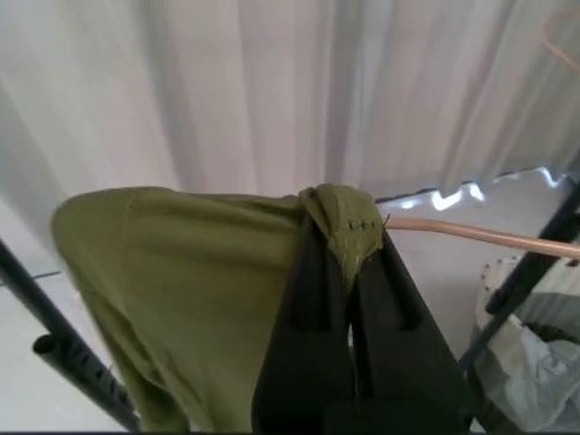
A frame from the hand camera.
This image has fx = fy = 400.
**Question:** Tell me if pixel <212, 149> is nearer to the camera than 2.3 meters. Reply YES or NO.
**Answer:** YES

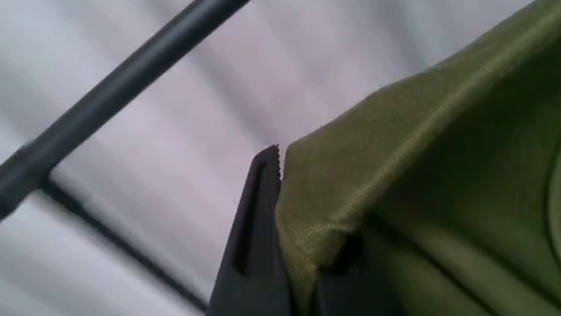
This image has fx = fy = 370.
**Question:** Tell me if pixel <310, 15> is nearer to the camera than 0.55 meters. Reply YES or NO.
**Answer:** NO

